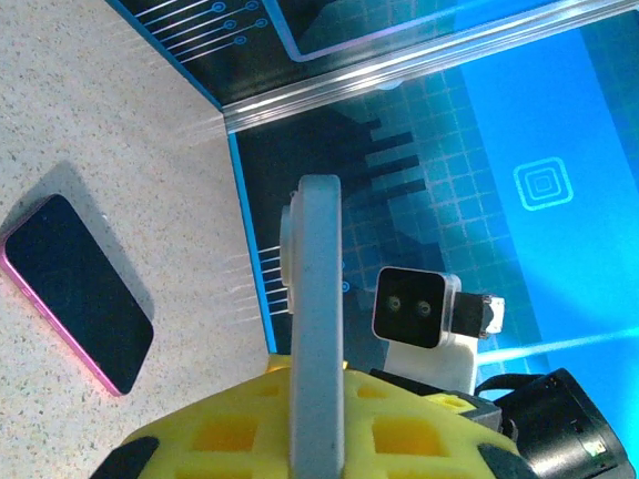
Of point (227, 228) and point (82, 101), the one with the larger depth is point (227, 228).
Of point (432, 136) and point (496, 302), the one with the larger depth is point (432, 136).
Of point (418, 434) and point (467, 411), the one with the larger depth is point (467, 411).
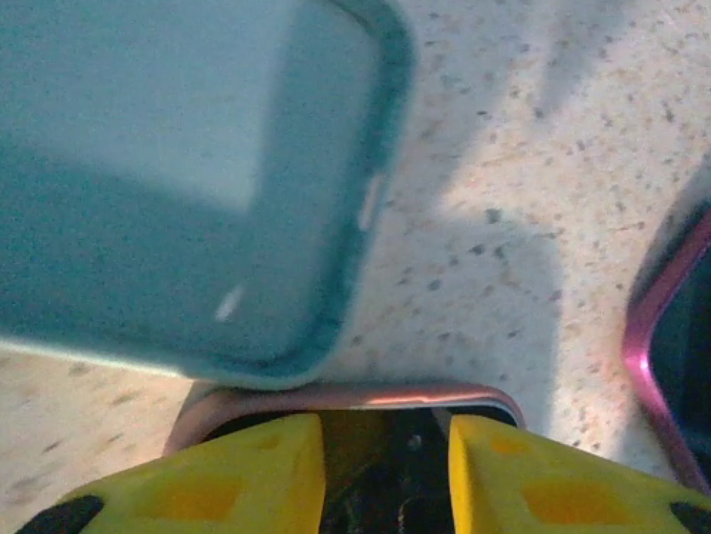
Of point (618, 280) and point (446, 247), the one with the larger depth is point (618, 280).
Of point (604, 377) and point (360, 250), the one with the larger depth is point (604, 377).
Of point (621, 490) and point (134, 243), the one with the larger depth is point (134, 243).
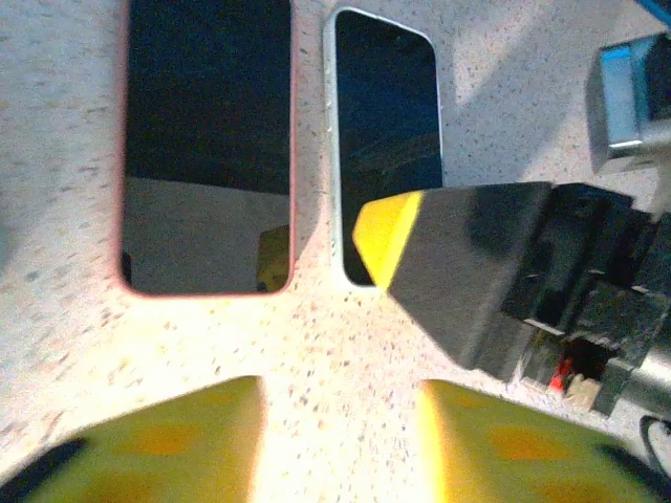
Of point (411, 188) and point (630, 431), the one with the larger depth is point (630, 431).
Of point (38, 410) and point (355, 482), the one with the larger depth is point (355, 482).
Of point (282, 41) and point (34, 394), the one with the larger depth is point (282, 41).
